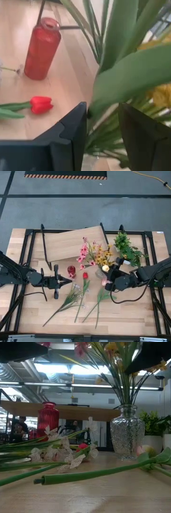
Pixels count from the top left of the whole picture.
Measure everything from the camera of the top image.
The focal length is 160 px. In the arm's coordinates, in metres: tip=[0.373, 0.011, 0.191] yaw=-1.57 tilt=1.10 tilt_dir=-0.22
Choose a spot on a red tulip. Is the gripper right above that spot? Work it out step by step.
Red tulip: at (40, 104)
Going straight down, the gripper lands at: (100, 110)
Offset right in the picture: about -0.026 m
Offset up in the picture: about 0.100 m
Picture right, in the arm's axes = (cos(yaw), sin(yaw)) = (cos(-1.57), sin(-1.57)) = (0.001, -1.000)
Picture up, in the arm's axes = (-sin(yaw), cos(yaw)) = (1.000, 0.001)
Move = offset right * picture right + offset up * picture up = -0.026 * (0.001, -1.000) + 0.100 * (1.000, 0.001) = (0.100, 0.026) m
Target = tip + move = (0.373, 0.011) + (0.100, 0.026) = (0.473, 0.037) m
Length of the move = sqrt(0.100^2 + 0.026^2) = 0.103 m
Lined up (within 0.02 m)? 0.103 >= 0.02, so no
